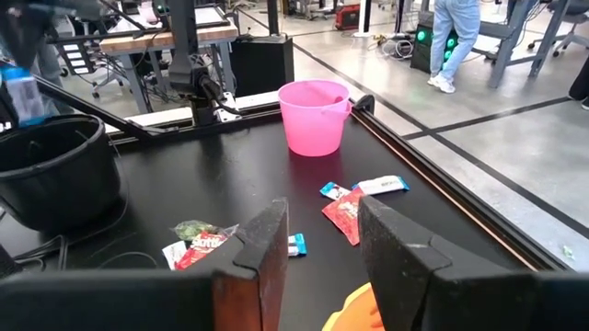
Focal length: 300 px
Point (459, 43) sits 279 cm from the camera.
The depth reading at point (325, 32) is 532 cm.
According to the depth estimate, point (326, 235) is 44 cm from the camera.
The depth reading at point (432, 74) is 317 cm.
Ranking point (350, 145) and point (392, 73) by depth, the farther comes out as point (392, 73).
